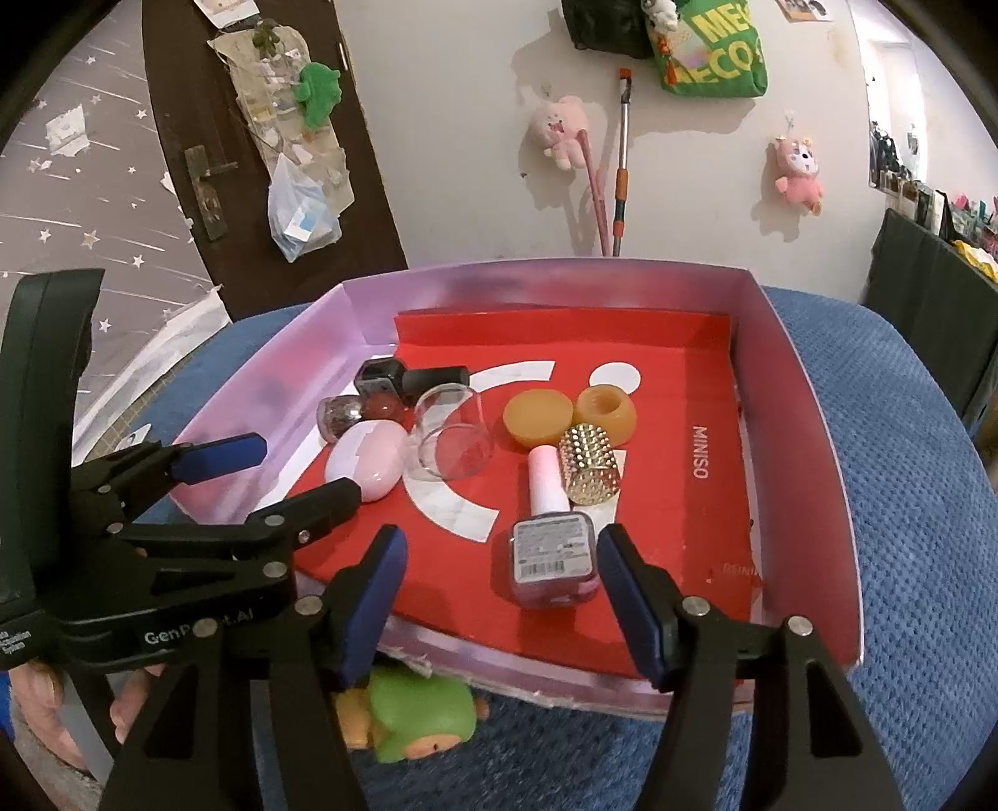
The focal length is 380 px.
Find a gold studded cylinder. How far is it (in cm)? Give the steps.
Pixel: (589, 461)
Opposite edges: (577, 422), (597, 504)
Size in pixels = √((597 − 577)² + (504 − 422)²) = 84 px
Physical size ≈ 4.0 cm
Depth = focal length × physical size / size in pixels = 380 × 4.0 / 84 = 18.1 cm
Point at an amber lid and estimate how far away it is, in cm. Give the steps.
Pixel: (536, 415)
Opposite edges: (503, 423), (573, 410)
Size in pixels = √((573 − 503)² + (423 − 410)²) = 71 px
Physical size ≈ 3.8 cm
Depth = focal length × physical size / size in pixels = 380 × 3.8 / 71 = 20.3 cm
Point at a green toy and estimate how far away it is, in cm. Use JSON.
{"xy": [418, 717], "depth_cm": 9.2}
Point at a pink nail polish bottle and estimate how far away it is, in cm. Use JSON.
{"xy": [552, 543], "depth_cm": 14.5}
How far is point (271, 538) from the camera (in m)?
0.098
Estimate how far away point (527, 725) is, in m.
0.112
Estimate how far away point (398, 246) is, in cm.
136.4
